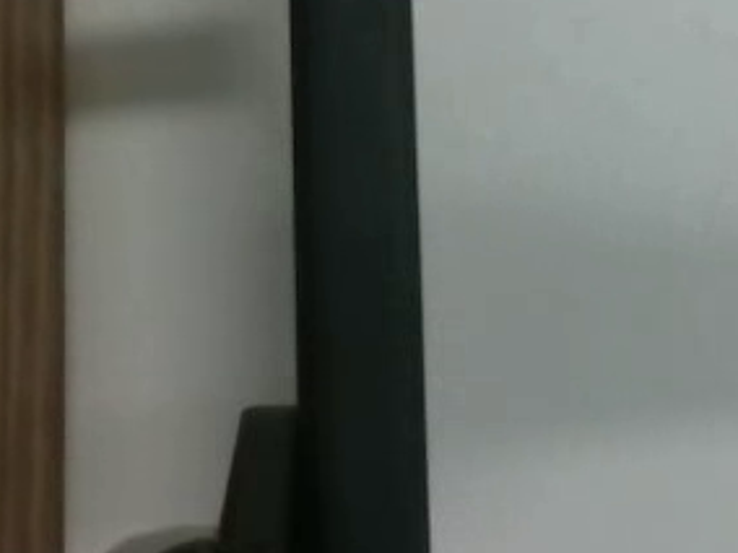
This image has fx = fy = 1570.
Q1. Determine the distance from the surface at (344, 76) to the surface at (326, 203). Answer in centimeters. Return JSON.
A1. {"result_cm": 1.2}

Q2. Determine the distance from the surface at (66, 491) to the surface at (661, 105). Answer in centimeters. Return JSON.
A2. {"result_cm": 11.4}

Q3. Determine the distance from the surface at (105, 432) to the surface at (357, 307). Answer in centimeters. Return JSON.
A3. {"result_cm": 11.9}

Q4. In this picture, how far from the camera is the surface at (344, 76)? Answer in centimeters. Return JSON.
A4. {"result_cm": 14.7}

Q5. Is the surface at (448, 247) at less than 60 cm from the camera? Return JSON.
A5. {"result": true}

